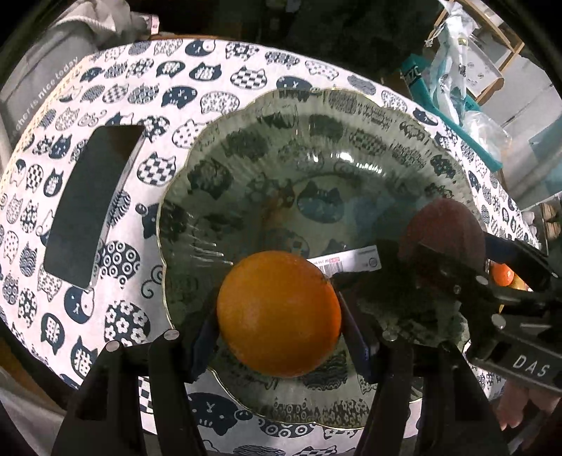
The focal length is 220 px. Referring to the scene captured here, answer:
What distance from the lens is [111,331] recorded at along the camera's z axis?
0.12 m

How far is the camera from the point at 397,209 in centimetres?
18.1

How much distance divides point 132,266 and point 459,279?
8.19 inches

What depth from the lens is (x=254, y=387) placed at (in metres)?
0.11

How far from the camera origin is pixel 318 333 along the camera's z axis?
0.269 feet

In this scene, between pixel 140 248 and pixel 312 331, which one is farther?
pixel 140 248

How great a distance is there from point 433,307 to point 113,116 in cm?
37.6

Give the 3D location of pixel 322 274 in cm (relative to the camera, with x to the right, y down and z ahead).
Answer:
(2.0, 1.8, 10.1)

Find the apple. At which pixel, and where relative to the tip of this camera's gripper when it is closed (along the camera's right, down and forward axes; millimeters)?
[443,228], offset (92, -39, -35)

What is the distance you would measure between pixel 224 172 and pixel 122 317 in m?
0.14

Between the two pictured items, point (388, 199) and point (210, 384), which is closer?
point (210, 384)

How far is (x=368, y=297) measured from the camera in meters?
0.16

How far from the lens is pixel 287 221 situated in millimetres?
171

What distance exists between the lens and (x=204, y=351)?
75mm

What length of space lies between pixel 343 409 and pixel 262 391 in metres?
0.07

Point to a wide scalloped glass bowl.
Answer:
(246, 140)

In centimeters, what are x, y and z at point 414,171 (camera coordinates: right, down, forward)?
(14.0, -6.9, 18.6)

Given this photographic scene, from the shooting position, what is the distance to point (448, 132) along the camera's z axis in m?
0.22

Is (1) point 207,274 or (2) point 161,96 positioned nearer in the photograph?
(1) point 207,274

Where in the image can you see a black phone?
[91,207]
